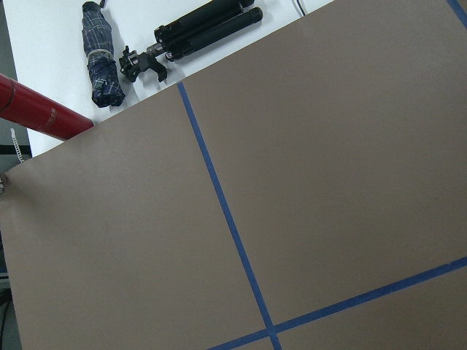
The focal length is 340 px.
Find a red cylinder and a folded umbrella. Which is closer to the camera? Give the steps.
Red cylinder: pixel (36, 113), depth ≈ 57.4 cm
Folded umbrella: pixel (101, 55), depth ≈ 68.4 cm
Comparison: 57.4 < 68.4
Answer: red cylinder
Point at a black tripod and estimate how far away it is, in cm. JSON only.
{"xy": [197, 29], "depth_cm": 63.6}
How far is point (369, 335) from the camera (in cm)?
41.7
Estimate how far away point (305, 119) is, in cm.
49.0
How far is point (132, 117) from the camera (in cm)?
57.2
